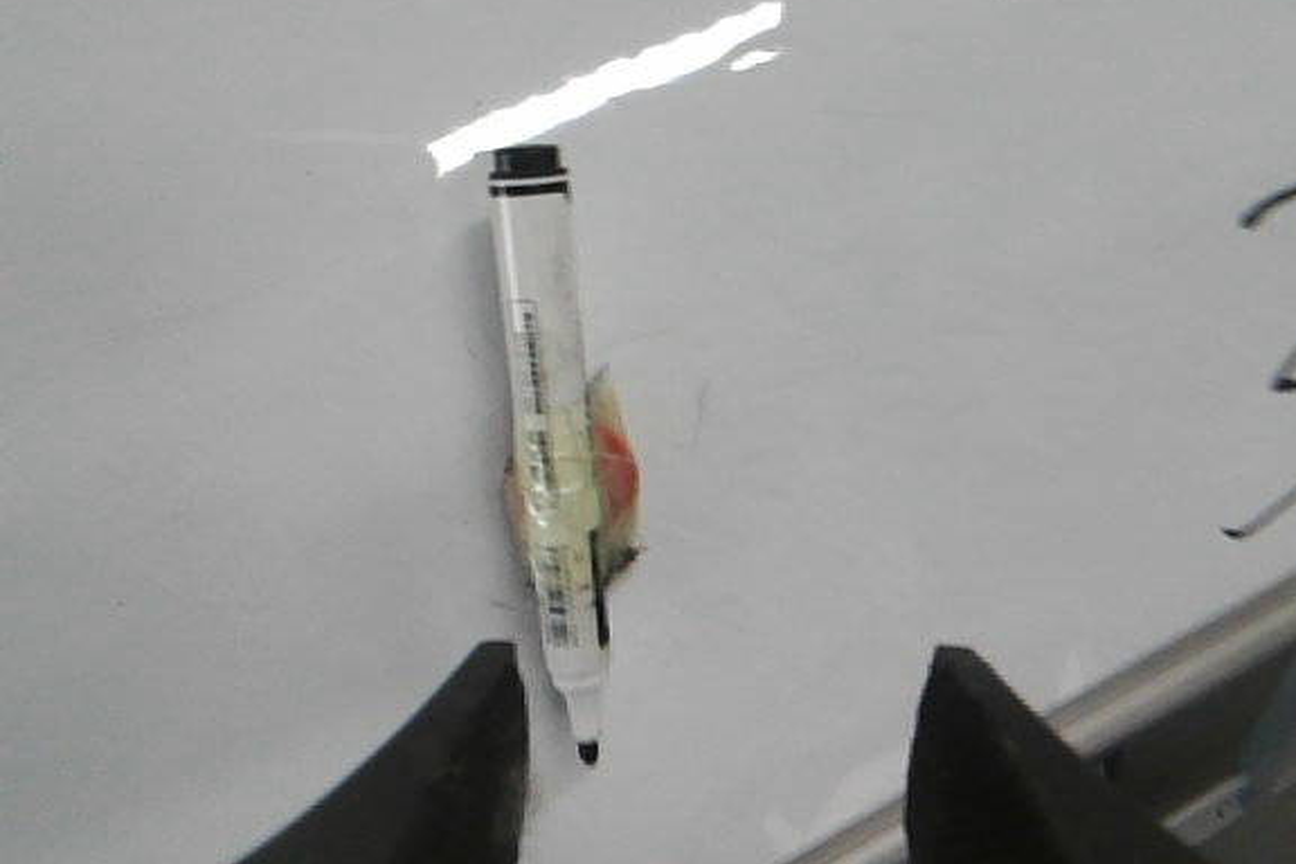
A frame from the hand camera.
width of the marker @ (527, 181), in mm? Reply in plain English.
The width of the marker @ (527, 181) is 16 millimetres.

